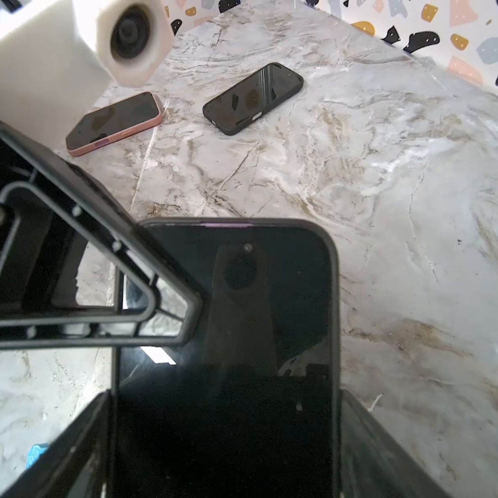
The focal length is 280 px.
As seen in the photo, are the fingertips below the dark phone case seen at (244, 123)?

Yes

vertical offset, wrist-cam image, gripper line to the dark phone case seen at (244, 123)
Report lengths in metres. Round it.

Up 0.05 m

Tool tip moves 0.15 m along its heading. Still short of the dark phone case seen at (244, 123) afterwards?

Yes

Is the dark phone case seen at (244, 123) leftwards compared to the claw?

No

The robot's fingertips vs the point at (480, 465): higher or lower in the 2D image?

Higher

